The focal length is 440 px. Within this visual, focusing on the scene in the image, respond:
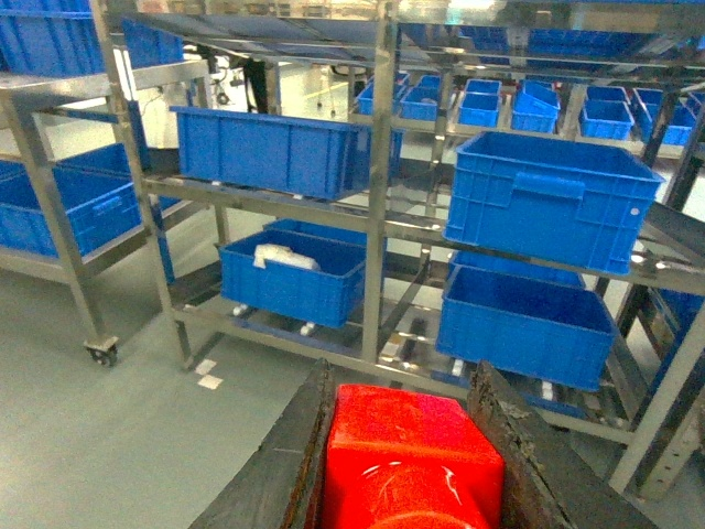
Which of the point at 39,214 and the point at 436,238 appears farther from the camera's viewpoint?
the point at 39,214

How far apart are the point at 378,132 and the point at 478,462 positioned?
85.9 cm

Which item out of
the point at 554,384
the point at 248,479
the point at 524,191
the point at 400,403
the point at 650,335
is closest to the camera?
the point at 248,479

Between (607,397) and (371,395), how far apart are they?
1.302 metres

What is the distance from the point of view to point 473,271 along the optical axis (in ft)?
4.664

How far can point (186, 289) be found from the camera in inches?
56.21

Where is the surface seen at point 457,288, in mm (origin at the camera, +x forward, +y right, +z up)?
(1382, 313, -40)

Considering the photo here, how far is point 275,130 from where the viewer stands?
3.402 ft

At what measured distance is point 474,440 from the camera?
0.267 feet

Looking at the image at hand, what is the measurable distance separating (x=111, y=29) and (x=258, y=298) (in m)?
0.771

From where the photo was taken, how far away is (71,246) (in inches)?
50.64

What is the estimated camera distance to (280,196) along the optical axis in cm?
107.0

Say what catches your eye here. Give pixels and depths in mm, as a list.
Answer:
- red block (410, 464): 75 mm
- shelf (380, 198): 942 mm

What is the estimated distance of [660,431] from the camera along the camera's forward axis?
1.067m

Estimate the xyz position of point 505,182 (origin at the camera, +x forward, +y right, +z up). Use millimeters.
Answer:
(750, 251, 159)

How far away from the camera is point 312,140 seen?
1.017m

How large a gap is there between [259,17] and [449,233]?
0.577 meters

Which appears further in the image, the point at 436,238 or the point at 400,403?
the point at 436,238
